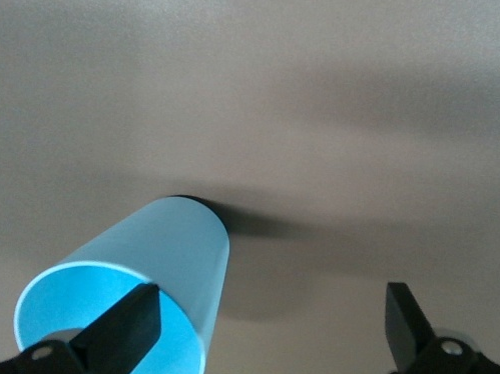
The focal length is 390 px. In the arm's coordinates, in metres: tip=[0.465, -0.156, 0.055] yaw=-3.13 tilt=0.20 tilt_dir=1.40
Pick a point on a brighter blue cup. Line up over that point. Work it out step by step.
Brighter blue cup: pixel (171, 244)
Going straight down, the gripper lands at: (282, 235)
Error right in the image ≈ -0.044 m
Error up in the image ≈ 0.024 m, after correcting for the viewing angle (in raw pixels, the point is below the landing spot)
Image right, in the arm's axes = (cos(yaw), sin(yaw)) = (cos(-3.13), sin(-3.13)) = (-1.000, -0.012)
Image up, in the arm's axes = (-sin(yaw), cos(yaw)) = (0.012, -1.000)
Move = error right * image right + error up * image up = -0.044 * (-1.000, -0.012) + 0.024 * (0.012, -1.000) = (0.044, -0.023) m
Goal = tip + move = (0.465, -0.156) + (0.044, -0.023) = (0.509, -0.179) m
Distance to move = sqrt(0.044^2 + (-0.023)^2) = 0.050 m
Lined up to begin with (within 0.02 m)? 0.050 >= 0.02, so no
